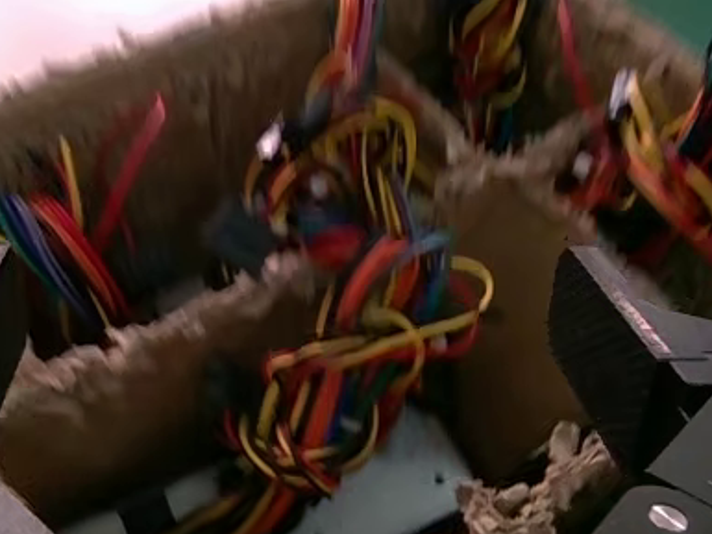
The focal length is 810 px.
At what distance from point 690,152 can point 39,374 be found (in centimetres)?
21.4

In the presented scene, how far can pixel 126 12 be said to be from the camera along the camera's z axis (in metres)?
0.672

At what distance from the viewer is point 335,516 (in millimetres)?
327

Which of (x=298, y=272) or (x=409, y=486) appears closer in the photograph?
(x=298, y=272)

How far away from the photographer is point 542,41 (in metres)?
0.332

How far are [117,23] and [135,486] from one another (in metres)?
0.476

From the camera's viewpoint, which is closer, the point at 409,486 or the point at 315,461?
the point at 315,461

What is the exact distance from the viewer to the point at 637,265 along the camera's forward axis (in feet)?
0.995

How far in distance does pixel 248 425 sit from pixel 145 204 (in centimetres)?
10.8

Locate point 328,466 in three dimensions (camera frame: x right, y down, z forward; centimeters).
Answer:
(-1.0, 6.5, 26.8)

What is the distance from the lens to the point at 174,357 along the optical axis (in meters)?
0.262

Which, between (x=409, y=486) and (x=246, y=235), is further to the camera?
(x=409, y=486)

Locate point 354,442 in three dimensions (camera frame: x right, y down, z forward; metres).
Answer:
(-0.002, 0.057, 0.269)

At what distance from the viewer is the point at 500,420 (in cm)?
34.3

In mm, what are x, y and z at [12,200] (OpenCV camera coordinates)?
(-118, -23, 263)

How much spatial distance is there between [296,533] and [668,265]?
170mm

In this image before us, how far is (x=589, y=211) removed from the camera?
0.957 ft

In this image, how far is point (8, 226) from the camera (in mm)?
261

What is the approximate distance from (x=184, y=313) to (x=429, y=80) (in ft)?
0.562

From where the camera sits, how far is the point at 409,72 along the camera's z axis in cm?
36.3

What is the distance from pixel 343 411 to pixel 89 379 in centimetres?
8.1
